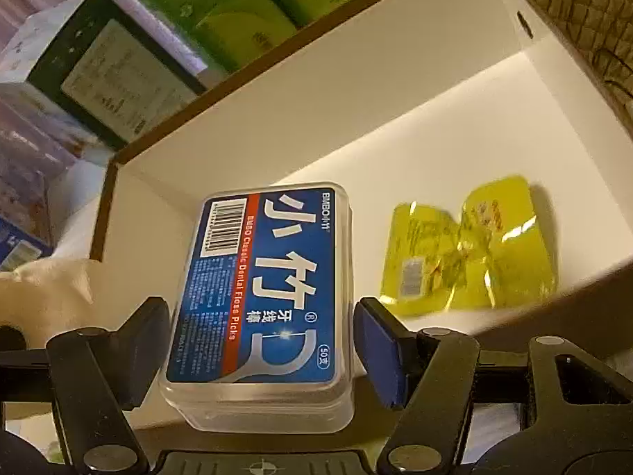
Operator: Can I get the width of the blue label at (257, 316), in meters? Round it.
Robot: Around 0.04 meters.
